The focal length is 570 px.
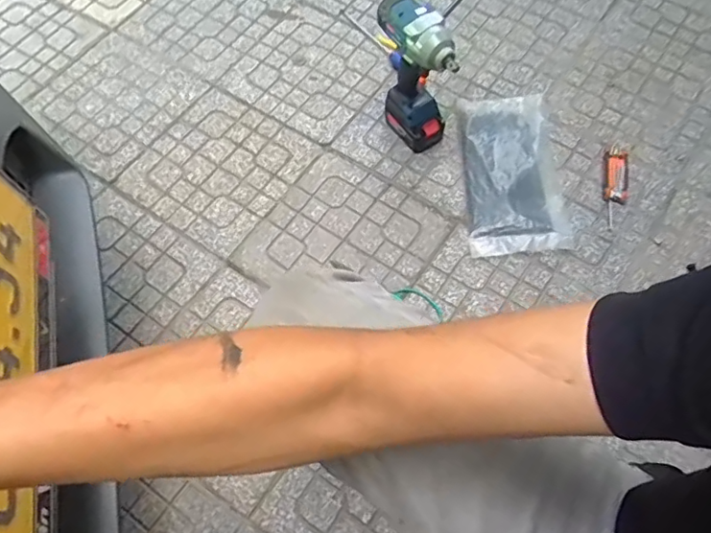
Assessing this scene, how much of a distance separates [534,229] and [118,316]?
722 mm

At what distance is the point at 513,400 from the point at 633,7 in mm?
1181

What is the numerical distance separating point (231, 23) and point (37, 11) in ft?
1.460

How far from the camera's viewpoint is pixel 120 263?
1030 mm

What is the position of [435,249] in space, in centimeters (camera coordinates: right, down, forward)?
(13.9, -2.9, 98.1)

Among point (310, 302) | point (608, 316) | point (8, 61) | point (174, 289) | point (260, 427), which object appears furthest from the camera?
point (8, 61)

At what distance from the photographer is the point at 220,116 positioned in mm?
1151

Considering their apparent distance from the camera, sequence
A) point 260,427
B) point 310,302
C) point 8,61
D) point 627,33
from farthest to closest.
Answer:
point 8,61, point 627,33, point 310,302, point 260,427

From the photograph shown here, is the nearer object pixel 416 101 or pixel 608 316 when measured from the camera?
pixel 608 316

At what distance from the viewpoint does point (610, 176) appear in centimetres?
99.5

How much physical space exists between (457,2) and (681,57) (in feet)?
1.578

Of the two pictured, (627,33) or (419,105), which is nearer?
(419,105)

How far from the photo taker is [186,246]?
1029 mm

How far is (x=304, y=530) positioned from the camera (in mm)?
814

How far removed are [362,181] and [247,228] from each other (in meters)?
0.228

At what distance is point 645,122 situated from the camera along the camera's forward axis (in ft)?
3.421

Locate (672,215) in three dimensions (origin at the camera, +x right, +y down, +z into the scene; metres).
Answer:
(0.549, -0.089, 0.959)

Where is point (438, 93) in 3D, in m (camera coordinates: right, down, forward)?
(0.166, -0.346, 1.129)

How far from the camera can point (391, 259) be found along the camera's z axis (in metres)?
0.985

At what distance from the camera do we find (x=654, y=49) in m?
1.102

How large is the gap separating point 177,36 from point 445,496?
3.800ft

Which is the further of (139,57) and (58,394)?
(139,57)

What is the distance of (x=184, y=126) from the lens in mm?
1147
